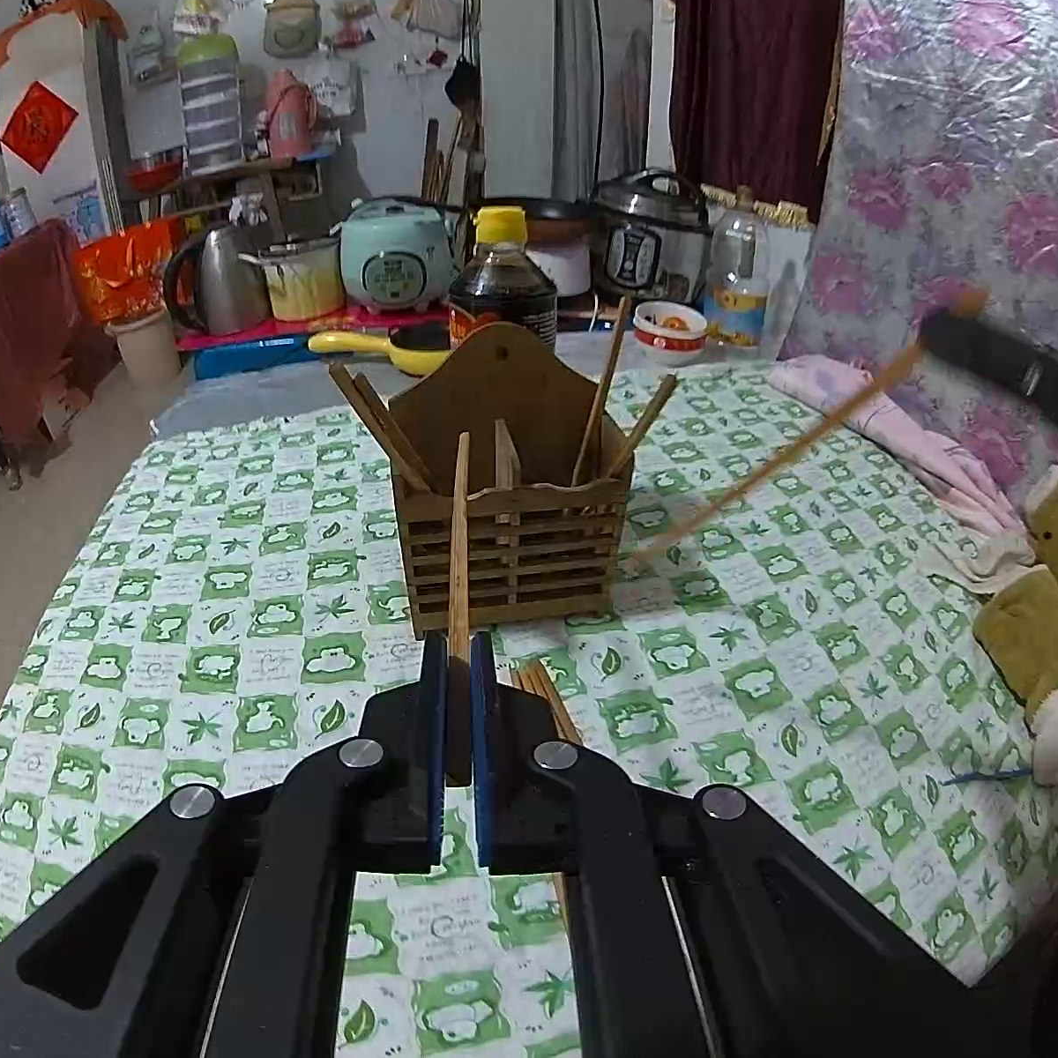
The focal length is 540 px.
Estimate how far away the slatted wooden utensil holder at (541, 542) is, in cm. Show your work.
Real span ~ 19.9 cm
Edges: (491, 323), (531, 618)
Span in pixels = sqrt((531 - 491)**2 + (618 - 323)**2) = 298 px
Distance = focal length * real span / span in pixels = 540 * 19.9 / 298 = 36.1 cm
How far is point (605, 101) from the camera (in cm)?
150.8
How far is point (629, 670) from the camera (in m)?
0.343
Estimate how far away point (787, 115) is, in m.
0.581
